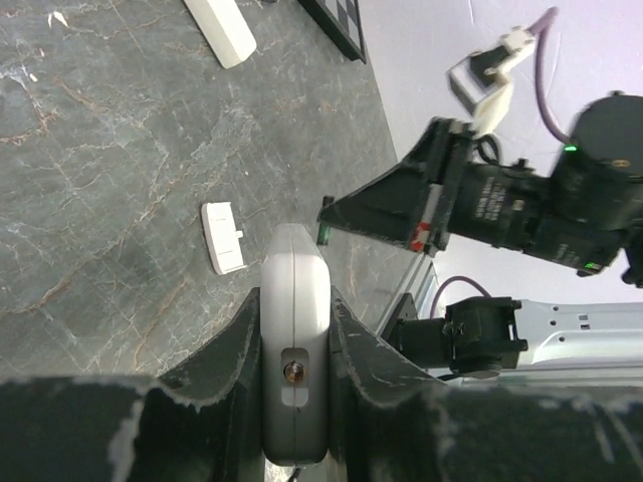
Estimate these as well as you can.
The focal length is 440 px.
Is the distance from the camera to the spot at pixel <567, 205> greater than the distance to the spot at pixel <378, 91>? (yes/no)
No

What distance is the spot at pixel <471, 371> from the camera at?
About 49.2 centimetres

Depth reading at the spot at pixel <461, 243>?
About 81.4 centimetres

please estimate depth for the spot at pixel <293, 376>
About 9.8 centimetres

How far is the spot at pixel <245, 316> from where the picture was taken?
About 11.3 centimetres

What's the distance from my viewpoint to the spot at pixel <330, 409>?
About 9.9 centimetres

